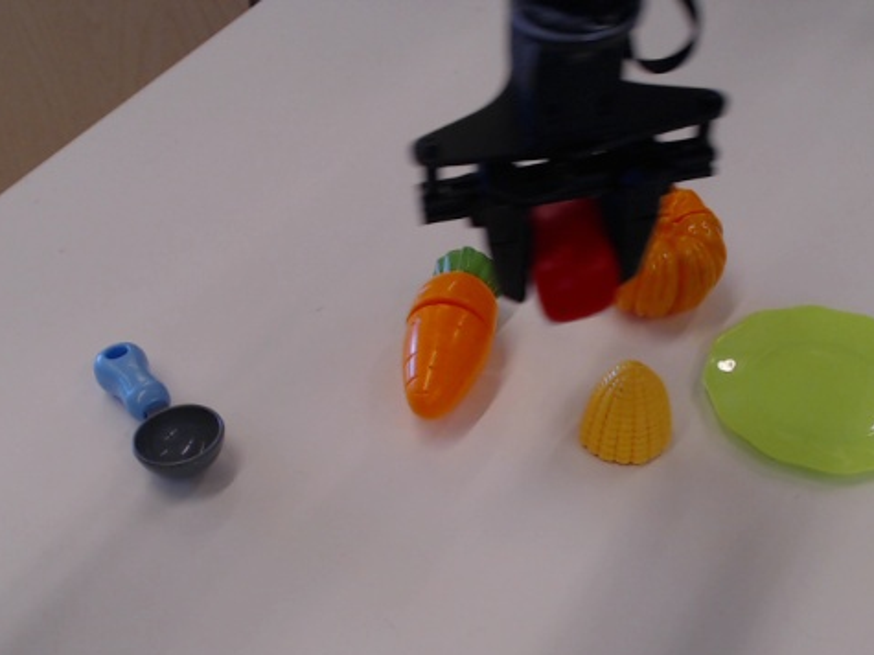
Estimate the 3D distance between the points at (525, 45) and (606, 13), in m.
0.025
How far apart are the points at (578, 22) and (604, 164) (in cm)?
6.9
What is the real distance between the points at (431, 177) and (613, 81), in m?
0.068
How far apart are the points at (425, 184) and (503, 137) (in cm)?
3.2
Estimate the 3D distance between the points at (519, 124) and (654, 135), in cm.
4.4
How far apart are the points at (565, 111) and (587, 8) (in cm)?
3.9
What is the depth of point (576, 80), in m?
0.340
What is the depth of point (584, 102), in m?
0.347
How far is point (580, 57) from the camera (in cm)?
32.3
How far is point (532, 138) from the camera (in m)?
0.361
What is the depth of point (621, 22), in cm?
32.6
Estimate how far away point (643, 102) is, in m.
0.373
